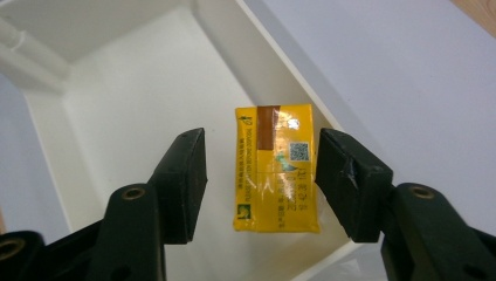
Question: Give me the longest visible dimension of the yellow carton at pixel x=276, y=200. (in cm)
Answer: 6.0 centimeters

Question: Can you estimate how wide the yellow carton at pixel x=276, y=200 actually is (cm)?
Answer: 3.7 centimeters

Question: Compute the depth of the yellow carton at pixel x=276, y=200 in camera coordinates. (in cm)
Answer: 11.8 centimeters

